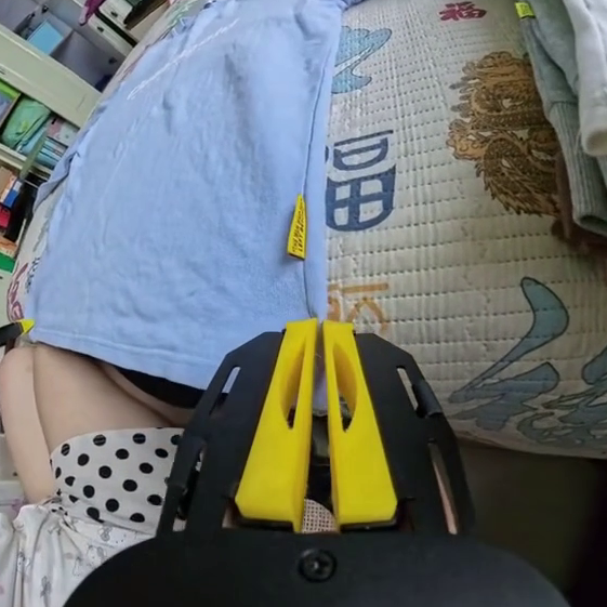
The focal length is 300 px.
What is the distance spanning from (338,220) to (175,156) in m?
0.300

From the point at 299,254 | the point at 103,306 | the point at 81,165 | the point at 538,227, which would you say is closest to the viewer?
the point at 538,227

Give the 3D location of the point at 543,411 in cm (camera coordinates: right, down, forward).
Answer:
(22.5, 9.6, 21.8)

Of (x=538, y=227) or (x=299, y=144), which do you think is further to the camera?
(x=299, y=144)

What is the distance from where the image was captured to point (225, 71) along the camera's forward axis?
16.82 inches

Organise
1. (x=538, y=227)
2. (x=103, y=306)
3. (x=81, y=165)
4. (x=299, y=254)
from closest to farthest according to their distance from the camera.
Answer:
1. (x=538, y=227)
2. (x=299, y=254)
3. (x=103, y=306)
4. (x=81, y=165)

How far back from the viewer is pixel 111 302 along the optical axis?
15.50 inches

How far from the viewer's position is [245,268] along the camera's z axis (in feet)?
0.989

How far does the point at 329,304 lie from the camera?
0.281m

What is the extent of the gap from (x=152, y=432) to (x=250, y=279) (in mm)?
411

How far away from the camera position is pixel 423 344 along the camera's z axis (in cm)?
24.3

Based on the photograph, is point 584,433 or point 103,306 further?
point 103,306

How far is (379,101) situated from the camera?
311mm

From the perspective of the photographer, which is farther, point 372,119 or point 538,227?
point 372,119

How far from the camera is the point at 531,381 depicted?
206 mm

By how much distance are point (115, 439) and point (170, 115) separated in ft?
1.941

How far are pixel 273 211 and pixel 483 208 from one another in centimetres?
19.6

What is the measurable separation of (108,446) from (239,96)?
591mm

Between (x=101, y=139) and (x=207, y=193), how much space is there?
2.017 feet

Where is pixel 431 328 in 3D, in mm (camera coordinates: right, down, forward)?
(106, 19, 238)

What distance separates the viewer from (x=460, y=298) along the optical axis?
0.739 ft

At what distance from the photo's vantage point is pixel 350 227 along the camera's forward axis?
0.916ft

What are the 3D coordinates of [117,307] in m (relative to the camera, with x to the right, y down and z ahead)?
(-0.259, 0.001, 0.383)
